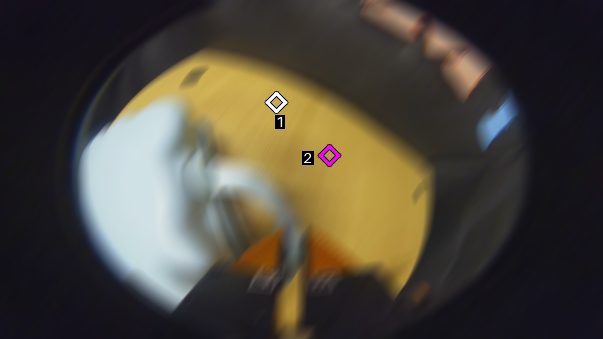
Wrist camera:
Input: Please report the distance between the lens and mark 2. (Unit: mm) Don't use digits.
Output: three hundred twenty-eight millimetres
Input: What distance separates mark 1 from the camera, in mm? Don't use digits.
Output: three hundred eighteen millimetres
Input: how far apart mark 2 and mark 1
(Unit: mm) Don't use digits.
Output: one hundred ninety millimetres
